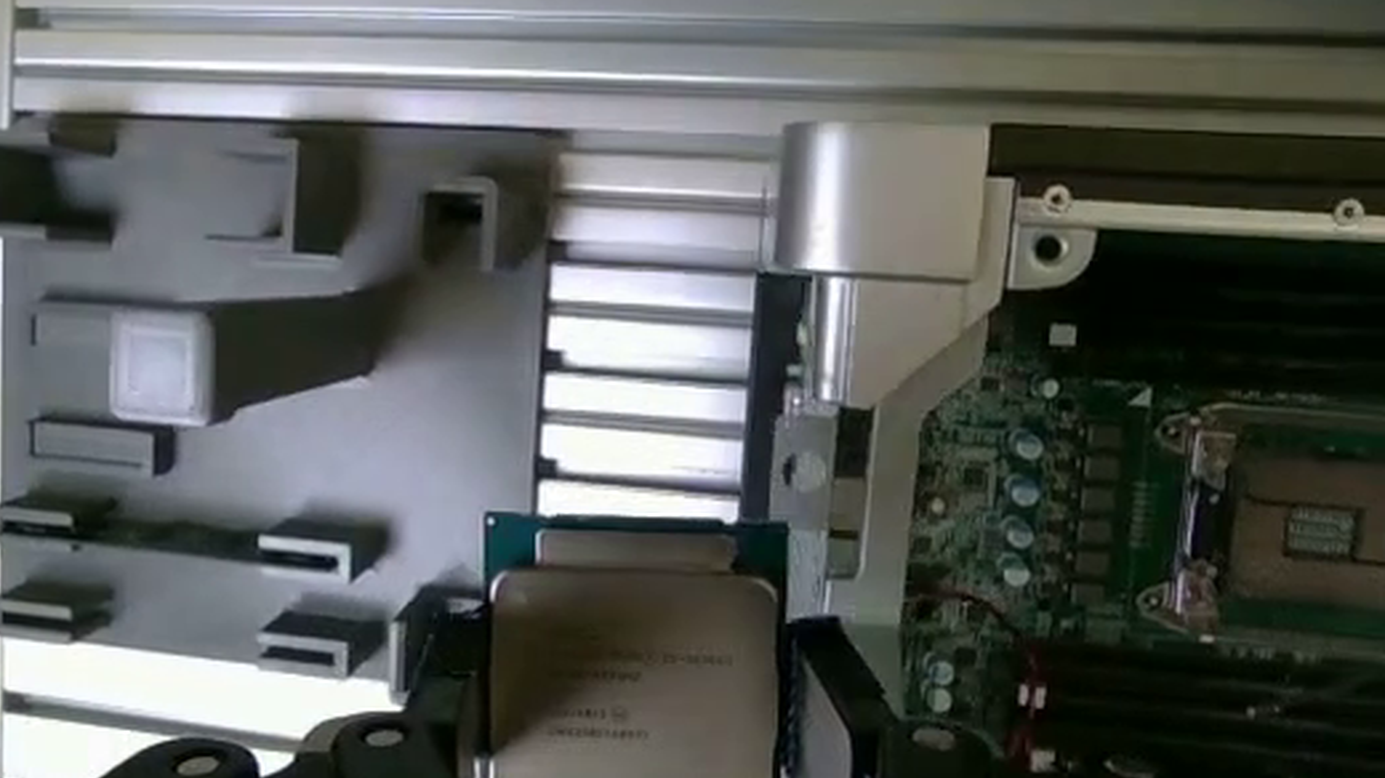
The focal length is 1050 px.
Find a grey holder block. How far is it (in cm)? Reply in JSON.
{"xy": [323, 646], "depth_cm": 36.8}
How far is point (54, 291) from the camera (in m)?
0.402
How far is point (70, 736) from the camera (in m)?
0.420
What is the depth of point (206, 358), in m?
0.248
